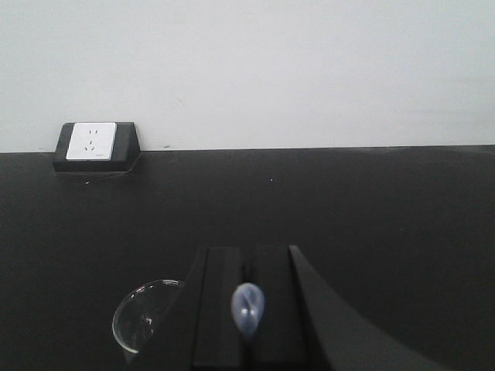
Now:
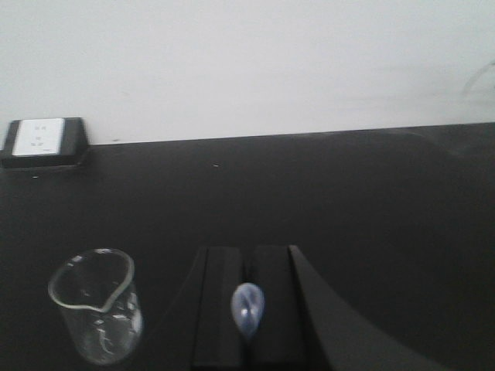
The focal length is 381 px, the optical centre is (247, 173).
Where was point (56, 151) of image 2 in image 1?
[108, 157]
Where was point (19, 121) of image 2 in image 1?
[72, 124]
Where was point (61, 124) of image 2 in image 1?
[113, 128]
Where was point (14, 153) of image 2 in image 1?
[67, 157]
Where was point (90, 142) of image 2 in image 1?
[142, 148]
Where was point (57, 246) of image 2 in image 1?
[110, 261]
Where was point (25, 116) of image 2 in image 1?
[77, 118]
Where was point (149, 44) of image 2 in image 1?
[207, 49]
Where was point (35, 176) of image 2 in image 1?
[87, 182]
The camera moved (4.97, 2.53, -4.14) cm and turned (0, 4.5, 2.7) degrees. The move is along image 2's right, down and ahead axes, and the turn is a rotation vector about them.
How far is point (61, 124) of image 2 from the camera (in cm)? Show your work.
Same point in image 1: (113, 128)
Lens distortion: small
Corrected for the turn = (113, 128) rotated by (0, -4.5, -2.7) degrees = (76, 134)
Parallax in x = 76 − 61 = 15 px
Pixels from centre = 76 − 247 = -171 px
Depth = (focal length × move right − pixels from centre × move ahead) / parallax = (381 × 4.97 − (-171) × (-4.14)) / 15 = (1893.57 − 707.94) / 15 = 1185.63 / 15 = 79.0 cm
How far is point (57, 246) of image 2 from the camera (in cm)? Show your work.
Same point in image 1: (110, 261)
Lens distortion: small
Corrected for the turn = (110, 261) rotated by (0, -4.5, -2.7) degrees = (80, 271)
Parallax in y = 271 − 246 = 25 px
Pixels from centre = 271 − 173 = 98 px
Depth = (focal length × move down − pixels from centre × move ahead) / parallax = (381 × 2.53 − 98 × (-4.14)) / 25 = (963.93 − (-405.72)) / 25 = 1369.65 / 25 = 54.8 cm
